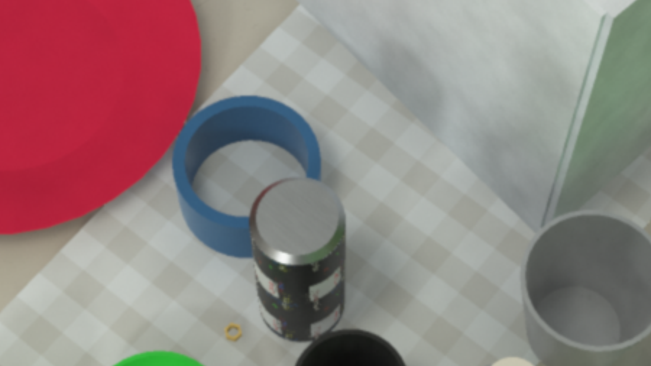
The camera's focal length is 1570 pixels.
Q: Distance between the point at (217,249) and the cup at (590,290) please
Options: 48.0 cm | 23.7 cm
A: 23.7 cm
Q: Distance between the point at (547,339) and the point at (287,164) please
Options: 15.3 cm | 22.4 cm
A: 22.4 cm
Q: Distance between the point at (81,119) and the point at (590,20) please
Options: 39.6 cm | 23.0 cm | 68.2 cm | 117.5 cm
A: 39.6 cm
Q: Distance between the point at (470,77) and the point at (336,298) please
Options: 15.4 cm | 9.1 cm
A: 15.4 cm
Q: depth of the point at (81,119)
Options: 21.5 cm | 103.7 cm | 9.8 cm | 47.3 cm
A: 103.7 cm
